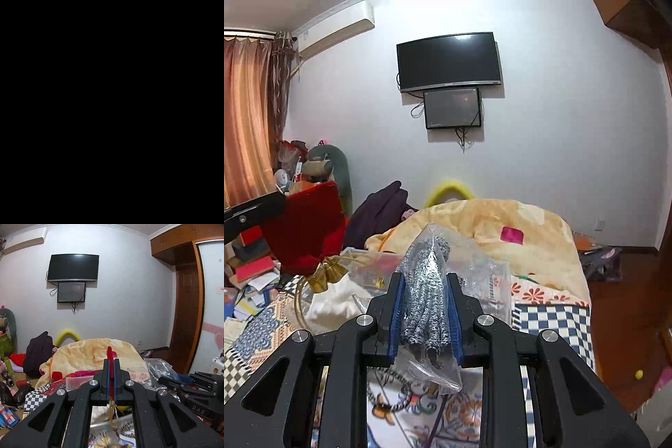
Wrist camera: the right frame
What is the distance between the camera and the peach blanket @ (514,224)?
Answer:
~0.773 m
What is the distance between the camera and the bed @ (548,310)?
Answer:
~0.271 m
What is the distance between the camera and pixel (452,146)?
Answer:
~1.494 m
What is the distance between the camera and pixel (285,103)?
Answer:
~1.421 m
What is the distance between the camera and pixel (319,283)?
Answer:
~0.147 m
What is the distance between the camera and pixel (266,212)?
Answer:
~0.103 m
